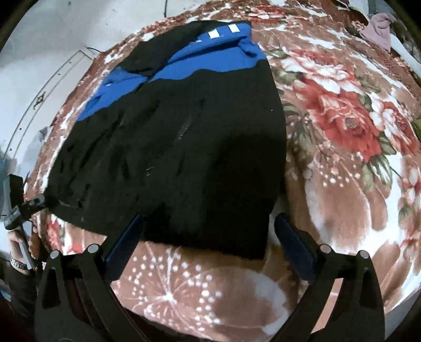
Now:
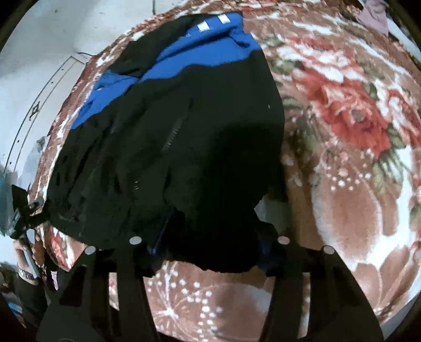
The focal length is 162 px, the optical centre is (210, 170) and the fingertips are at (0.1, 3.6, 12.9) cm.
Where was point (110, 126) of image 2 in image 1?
[119, 119]
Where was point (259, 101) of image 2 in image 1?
[262, 106]
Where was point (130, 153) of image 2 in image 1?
[140, 145]
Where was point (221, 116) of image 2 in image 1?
[228, 117]
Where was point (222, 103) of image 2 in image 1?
[229, 105]
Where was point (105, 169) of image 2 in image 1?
[113, 158]
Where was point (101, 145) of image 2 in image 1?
[110, 136]
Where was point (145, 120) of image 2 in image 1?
[157, 116]
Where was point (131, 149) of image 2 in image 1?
[141, 142]
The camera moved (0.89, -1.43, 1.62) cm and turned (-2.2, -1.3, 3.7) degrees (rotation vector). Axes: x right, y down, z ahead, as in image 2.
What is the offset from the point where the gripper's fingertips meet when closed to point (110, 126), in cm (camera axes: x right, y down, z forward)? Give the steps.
Same point in image 1: (119, 119)
Lens distortion: too large to triangulate
Estimated depth ≈ 23.8 cm
Right of the camera ≈ -17.6 cm
Down from the camera ≈ -7.7 cm
From the fingertips = (right, down, depth) − fingertips = (-17.6, -7.7, 23.8) − (0.1, 3.6, 12.9) = (-17.7, -11.3, 10.9) cm
Between the fingers? no
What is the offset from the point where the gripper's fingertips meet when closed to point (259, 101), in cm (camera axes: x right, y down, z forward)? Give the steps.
Same point in image 1: (262, 106)
Lens distortion: too large to triangulate
Estimated depth ≈ 14.4 cm
Right of the camera ≈ 4.8 cm
Down from the camera ≈ -6.7 cm
From the fingertips = (right, down, depth) − fingertips = (4.8, -6.7, 14.4) − (0.1, 3.6, 12.9) = (4.7, -10.3, 1.5) cm
Between the fingers? no
